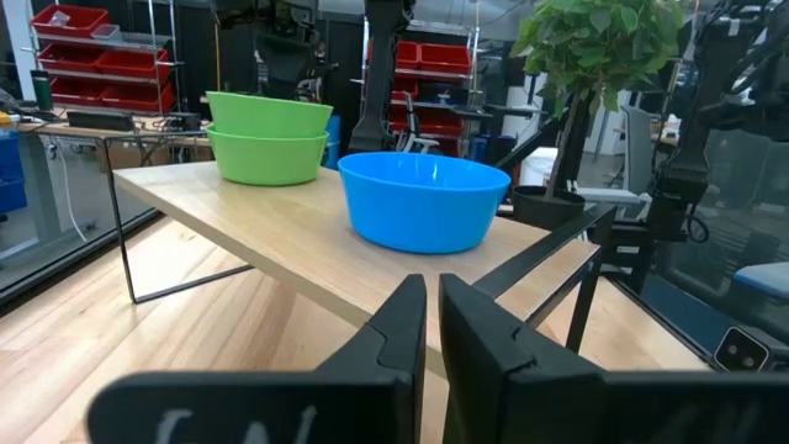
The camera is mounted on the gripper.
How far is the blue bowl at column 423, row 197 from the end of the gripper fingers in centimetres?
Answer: Approximately 12.4 cm.
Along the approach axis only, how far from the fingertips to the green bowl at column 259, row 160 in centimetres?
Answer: Approximately 26.6 cm.
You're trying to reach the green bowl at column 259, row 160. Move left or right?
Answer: Left.
